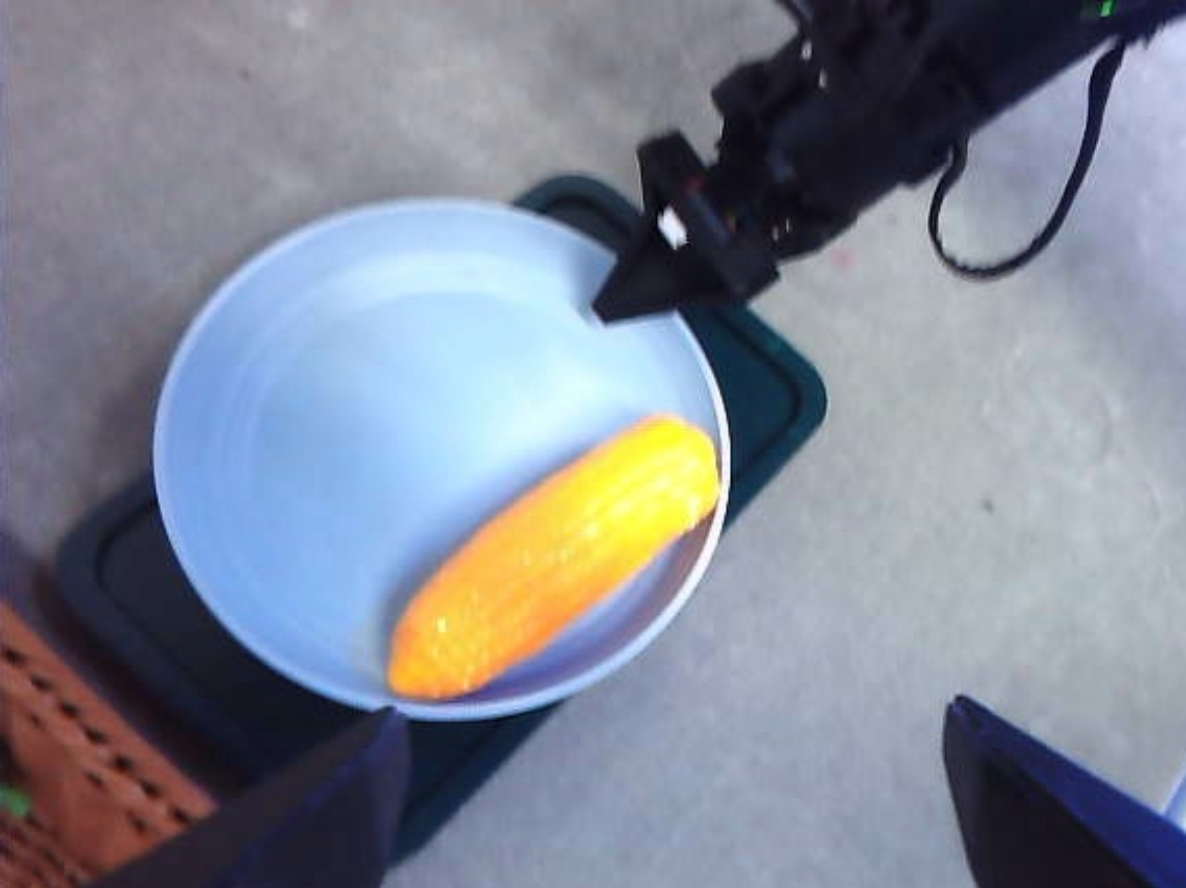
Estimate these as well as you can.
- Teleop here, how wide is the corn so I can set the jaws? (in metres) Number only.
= 0.046
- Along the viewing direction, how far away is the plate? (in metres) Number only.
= 0.369
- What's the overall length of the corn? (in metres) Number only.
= 0.139
